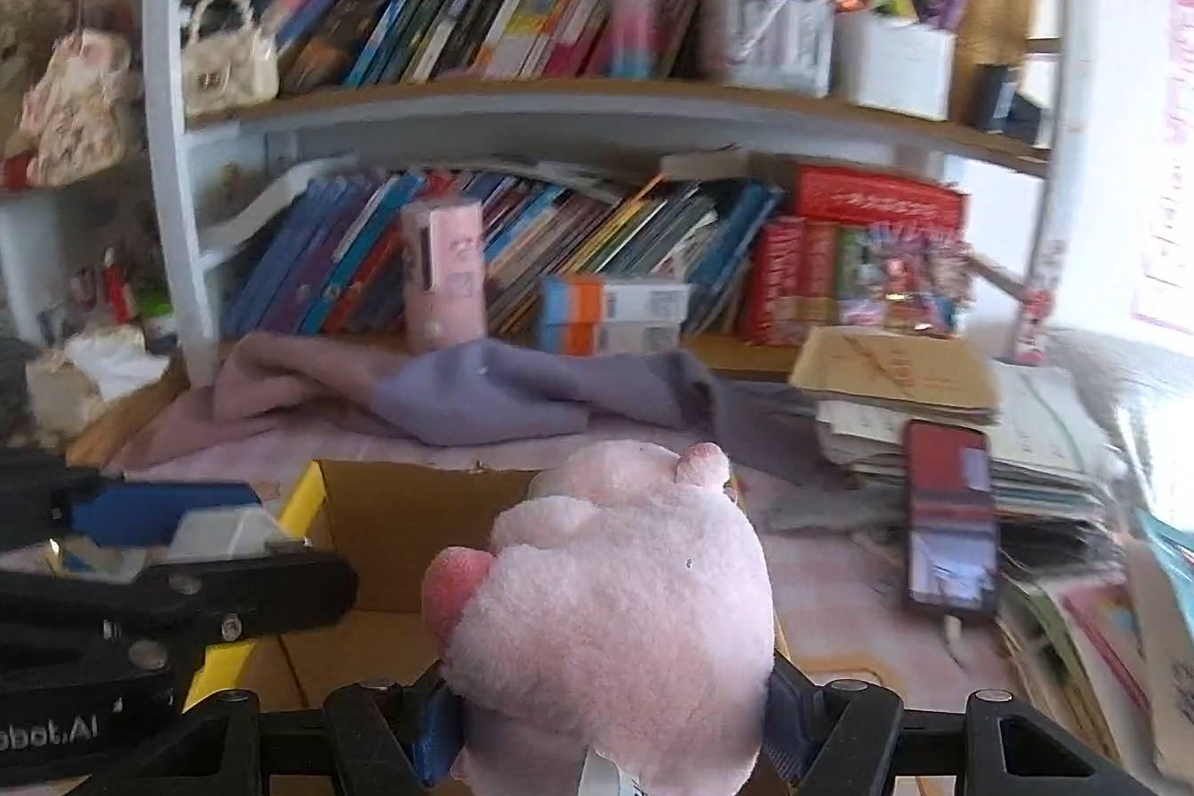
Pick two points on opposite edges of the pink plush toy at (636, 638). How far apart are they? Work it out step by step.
True size ≈ 5.7 cm
Edge pixels: (434, 638), (773, 638)
Size in pixels = 773 − 434 = 339 px
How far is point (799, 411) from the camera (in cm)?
64.8
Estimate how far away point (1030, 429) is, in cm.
48.6
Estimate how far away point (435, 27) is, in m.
0.54
